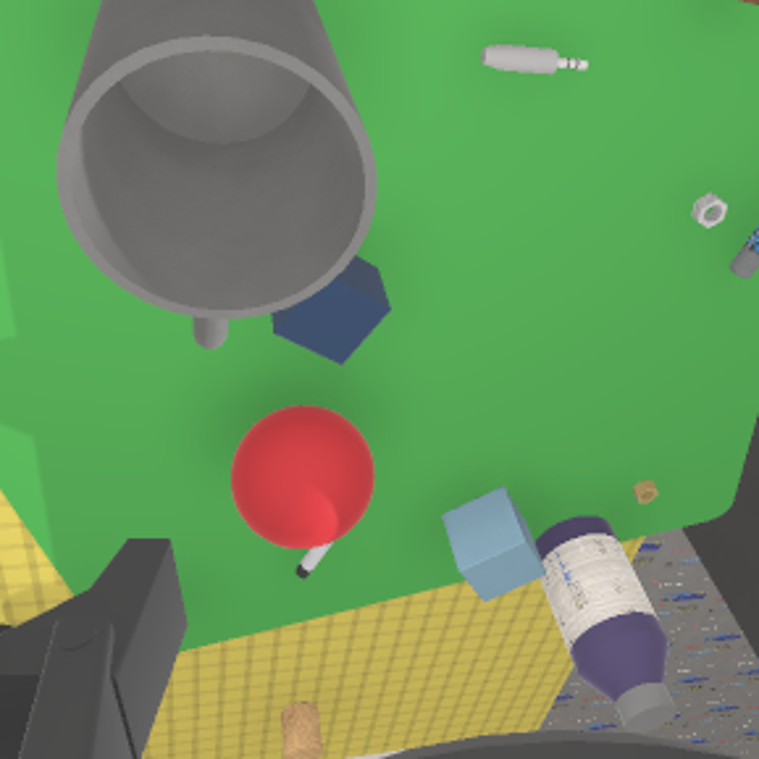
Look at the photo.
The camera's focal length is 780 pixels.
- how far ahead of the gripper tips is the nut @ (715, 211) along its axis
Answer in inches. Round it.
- 10 inches
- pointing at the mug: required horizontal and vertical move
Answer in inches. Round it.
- left: 3 inches, up: 1 inch
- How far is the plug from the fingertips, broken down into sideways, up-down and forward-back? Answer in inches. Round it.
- right: 1 inch, up: 2 inches, forward: 9 inches
